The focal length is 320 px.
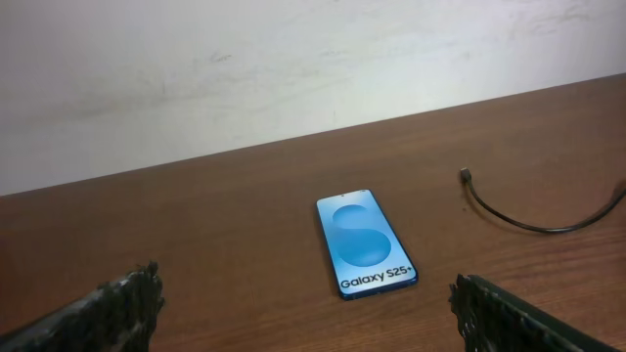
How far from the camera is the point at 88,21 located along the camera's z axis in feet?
1.631

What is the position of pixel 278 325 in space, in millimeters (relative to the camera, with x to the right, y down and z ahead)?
(-31, 131, 279)

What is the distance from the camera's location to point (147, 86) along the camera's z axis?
1.815 ft

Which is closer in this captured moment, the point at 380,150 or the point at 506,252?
the point at 506,252

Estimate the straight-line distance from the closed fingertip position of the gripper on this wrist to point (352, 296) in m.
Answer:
0.214

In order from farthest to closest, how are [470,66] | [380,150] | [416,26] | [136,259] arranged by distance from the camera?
1. [470,66]
2. [416,26]
3. [380,150]
4. [136,259]

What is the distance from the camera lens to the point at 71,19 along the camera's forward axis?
49.3cm

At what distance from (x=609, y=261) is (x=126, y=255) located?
51.2cm

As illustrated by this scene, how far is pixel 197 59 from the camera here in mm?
544

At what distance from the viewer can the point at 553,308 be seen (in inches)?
9.99

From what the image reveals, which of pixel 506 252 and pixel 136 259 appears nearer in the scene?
pixel 506 252

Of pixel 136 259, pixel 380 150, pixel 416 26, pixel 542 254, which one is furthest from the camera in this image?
pixel 416 26

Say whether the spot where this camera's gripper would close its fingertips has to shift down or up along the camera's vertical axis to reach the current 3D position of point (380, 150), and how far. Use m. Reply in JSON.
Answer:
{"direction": "up", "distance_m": 0.078}

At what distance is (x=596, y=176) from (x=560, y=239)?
0.142 m

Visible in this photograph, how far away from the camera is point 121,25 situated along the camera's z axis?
1.659ft

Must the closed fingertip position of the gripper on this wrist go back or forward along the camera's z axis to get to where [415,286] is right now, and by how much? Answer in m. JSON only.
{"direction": "forward", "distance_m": 0.197}

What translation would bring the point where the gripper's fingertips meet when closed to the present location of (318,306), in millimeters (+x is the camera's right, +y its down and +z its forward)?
(5, 85, 195)

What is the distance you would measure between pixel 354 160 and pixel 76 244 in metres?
0.417

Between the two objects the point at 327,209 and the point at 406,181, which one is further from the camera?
the point at 406,181

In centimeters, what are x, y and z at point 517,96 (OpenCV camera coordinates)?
(41.6, -16.4, 64.2)

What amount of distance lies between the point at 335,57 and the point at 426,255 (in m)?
0.395

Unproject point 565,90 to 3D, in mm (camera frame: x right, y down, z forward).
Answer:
(505, -173, 630)

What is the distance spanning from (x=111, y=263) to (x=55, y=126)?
13.47 inches

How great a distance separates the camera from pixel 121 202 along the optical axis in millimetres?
512

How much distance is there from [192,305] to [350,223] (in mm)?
188

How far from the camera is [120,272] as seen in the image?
1.209ft

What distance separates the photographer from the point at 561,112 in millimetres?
548
